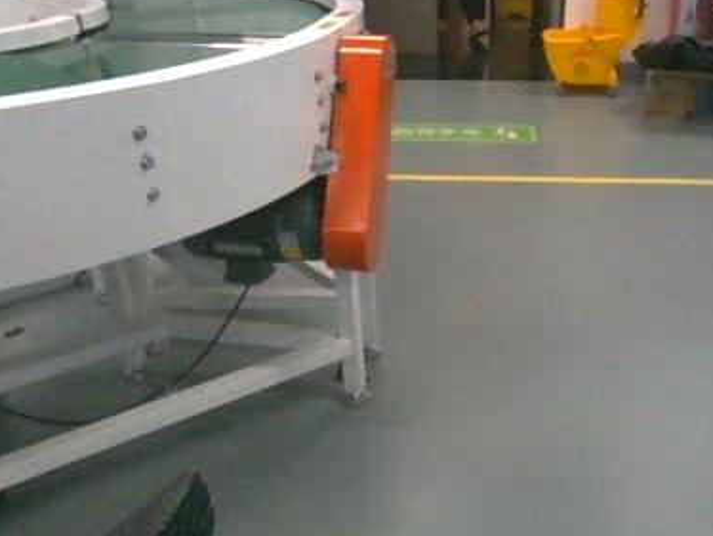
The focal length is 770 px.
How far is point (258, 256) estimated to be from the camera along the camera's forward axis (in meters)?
1.491

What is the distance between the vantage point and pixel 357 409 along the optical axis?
1.772 m

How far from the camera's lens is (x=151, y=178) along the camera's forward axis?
1128mm

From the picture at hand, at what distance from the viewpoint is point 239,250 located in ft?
4.883

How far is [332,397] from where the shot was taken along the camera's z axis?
1.819 metres

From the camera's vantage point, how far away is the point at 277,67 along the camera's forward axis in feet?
4.115

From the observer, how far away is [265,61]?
4.043 ft

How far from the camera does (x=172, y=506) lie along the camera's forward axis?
9.1cm

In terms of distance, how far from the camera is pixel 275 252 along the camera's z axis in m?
1.468
